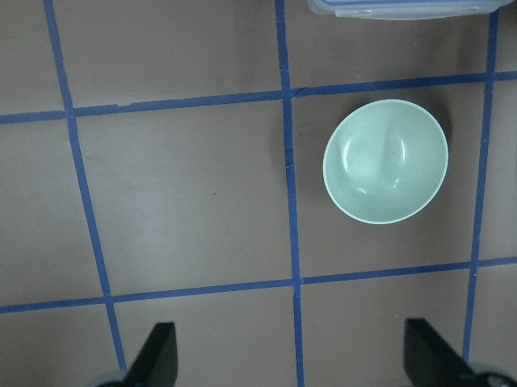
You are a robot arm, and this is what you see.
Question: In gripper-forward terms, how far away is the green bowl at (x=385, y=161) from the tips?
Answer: 0.298 m

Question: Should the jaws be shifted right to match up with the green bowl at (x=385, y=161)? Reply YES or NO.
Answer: YES

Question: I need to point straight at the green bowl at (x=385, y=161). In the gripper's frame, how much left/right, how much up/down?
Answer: right: 0.137 m and up: 0.063 m

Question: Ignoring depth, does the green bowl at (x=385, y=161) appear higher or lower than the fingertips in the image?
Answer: higher

